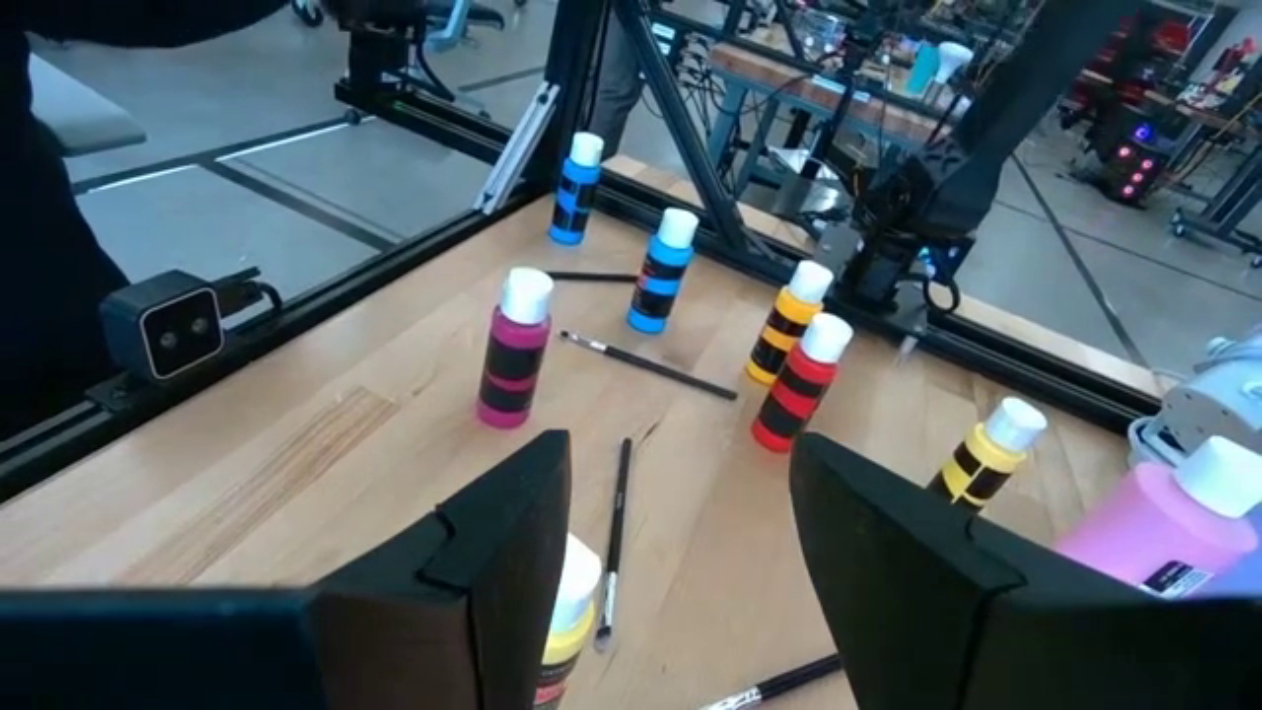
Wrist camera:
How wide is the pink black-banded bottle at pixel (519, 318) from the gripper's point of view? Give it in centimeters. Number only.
3.1
